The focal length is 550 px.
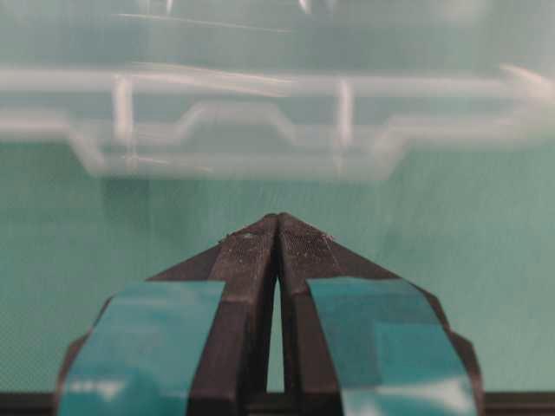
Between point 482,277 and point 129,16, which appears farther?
point 482,277

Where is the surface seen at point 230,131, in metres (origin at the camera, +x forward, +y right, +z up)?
(0.188, -0.013, 0.025)

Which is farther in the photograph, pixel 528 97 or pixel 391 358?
pixel 528 97

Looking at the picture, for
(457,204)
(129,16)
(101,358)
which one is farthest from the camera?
(457,204)

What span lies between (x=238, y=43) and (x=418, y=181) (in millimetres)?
83

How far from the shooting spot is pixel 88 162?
0.181 metres

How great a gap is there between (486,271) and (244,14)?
5.30 inches

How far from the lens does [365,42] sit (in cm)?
18.9

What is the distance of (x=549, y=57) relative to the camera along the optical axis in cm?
20.4

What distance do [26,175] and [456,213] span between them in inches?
6.06

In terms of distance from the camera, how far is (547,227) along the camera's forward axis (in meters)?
0.219

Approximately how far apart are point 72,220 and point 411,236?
12.2cm

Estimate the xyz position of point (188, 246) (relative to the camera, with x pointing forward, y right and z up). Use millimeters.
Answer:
(193, -28, -15)

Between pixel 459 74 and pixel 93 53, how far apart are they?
12.7cm

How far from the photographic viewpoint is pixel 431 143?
202 mm

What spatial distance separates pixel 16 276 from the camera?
0.608 feet

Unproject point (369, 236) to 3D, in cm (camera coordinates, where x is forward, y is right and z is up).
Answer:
(20.5, 3.8, -1.2)

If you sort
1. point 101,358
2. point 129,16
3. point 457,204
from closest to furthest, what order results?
point 101,358, point 129,16, point 457,204

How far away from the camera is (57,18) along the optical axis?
0.557 feet

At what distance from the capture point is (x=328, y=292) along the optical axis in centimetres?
8.6

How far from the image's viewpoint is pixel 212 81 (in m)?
0.183

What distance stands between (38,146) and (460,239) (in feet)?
0.510
